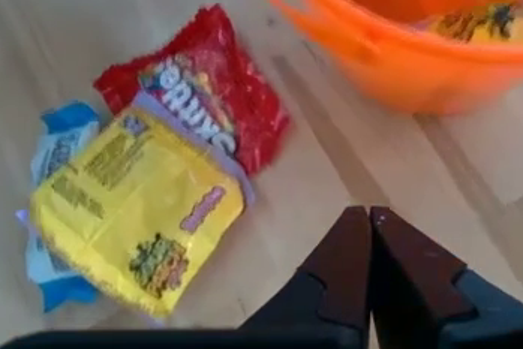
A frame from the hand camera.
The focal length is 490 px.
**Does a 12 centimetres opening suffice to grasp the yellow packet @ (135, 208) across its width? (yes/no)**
Yes.

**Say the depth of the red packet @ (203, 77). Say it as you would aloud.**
Twenty-two centimetres.

